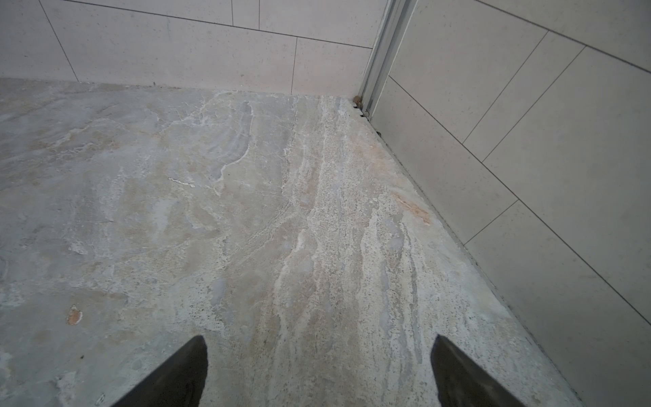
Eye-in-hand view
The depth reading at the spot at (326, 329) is 17.7 cm.
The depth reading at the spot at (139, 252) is 18.4 cm.
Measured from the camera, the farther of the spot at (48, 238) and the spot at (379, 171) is the spot at (379, 171).
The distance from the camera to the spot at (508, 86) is 23.1 cm.
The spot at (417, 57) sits 33.4 cm from the camera.
